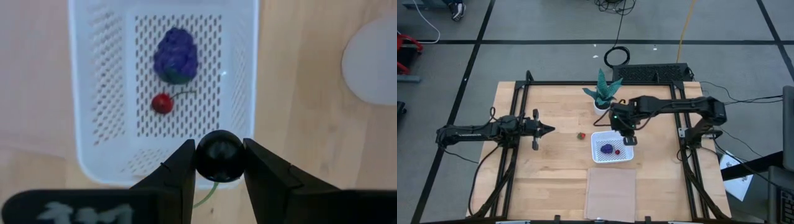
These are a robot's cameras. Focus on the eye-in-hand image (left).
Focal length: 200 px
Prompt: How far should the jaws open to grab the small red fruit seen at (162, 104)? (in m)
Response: About 0.024 m.

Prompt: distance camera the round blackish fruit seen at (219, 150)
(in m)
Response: About 0.096 m.

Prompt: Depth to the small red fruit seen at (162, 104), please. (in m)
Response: About 0.234 m.

